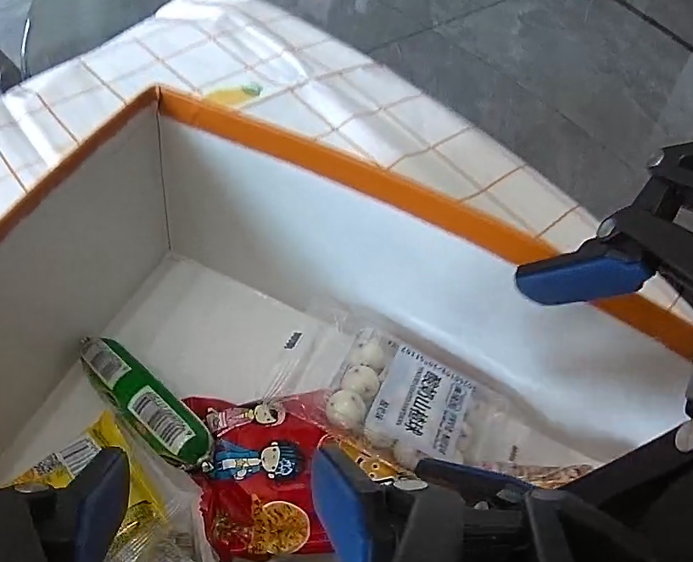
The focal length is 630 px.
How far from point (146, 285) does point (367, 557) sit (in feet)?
0.815

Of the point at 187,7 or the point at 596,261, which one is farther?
the point at 187,7

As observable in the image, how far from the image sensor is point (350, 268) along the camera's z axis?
290 mm

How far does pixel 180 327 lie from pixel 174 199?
2.54 inches

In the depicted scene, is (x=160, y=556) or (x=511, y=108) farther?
(x=511, y=108)

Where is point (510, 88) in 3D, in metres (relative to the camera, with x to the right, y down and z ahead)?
(0.363, -0.408, 1.289)

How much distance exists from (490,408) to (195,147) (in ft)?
0.577

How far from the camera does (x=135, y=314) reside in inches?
12.17

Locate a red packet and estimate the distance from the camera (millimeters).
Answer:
[267,490], 238 millimeters

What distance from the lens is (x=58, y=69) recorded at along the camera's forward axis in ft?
1.398

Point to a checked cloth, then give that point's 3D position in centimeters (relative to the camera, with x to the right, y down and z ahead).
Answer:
(302, 65), at (-3.0, -16.7, 47.2)

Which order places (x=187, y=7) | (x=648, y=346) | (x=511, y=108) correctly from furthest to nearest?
(x=511, y=108) → (x=187, y=7) → (x=648, y=346)

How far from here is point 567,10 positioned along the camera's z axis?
160.4cm

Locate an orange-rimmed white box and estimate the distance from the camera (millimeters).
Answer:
(302, 159), 252 millimeters

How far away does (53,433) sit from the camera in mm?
263

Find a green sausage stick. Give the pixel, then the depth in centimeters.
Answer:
(146, 405), 25.2 centimeters

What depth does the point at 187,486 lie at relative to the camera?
0.810 ft

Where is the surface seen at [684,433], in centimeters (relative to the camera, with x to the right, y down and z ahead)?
(7.2, 3.0, 11.6)

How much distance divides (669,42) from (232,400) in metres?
1.884

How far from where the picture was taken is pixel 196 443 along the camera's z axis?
9.47 inches

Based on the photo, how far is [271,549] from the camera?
0.223 metres
